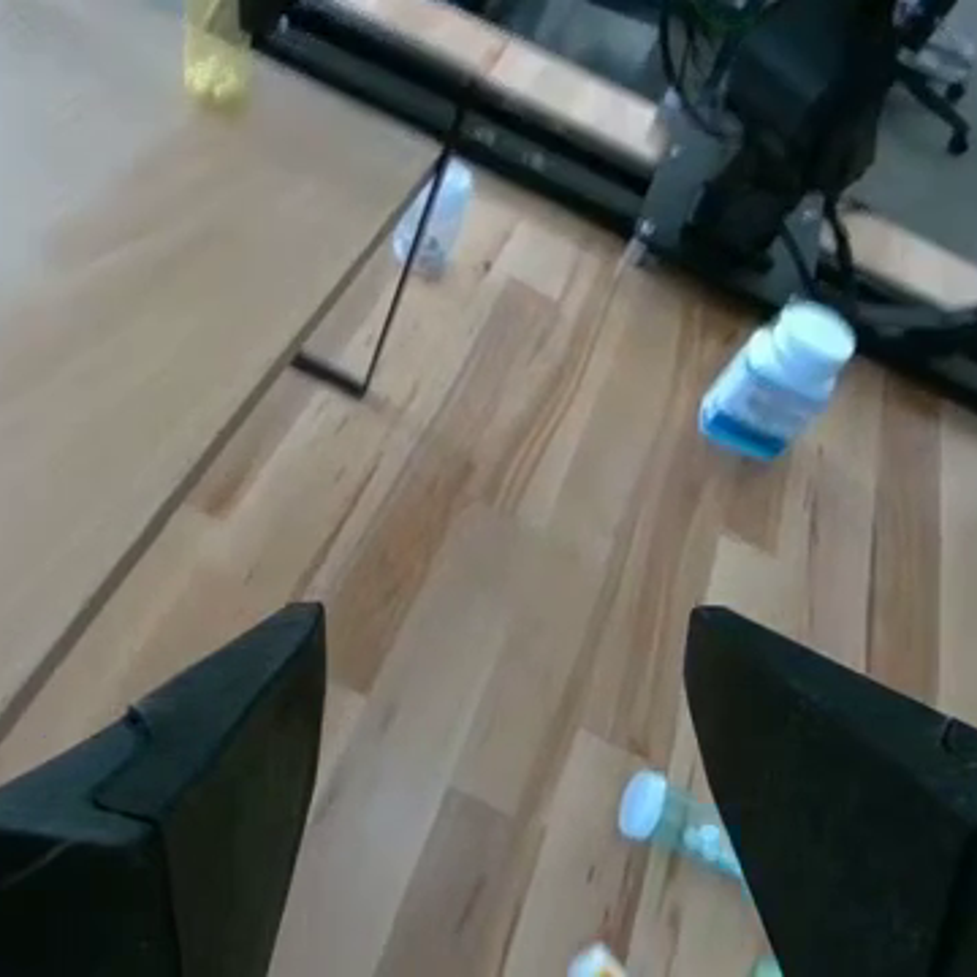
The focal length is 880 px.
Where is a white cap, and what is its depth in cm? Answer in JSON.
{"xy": [644, 791], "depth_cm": 35.8}
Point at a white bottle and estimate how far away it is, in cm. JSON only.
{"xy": [766, 397], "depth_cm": 47.4}
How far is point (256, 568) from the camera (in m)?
0.38
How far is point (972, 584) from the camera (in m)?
0.50
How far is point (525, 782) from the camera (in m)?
0.36
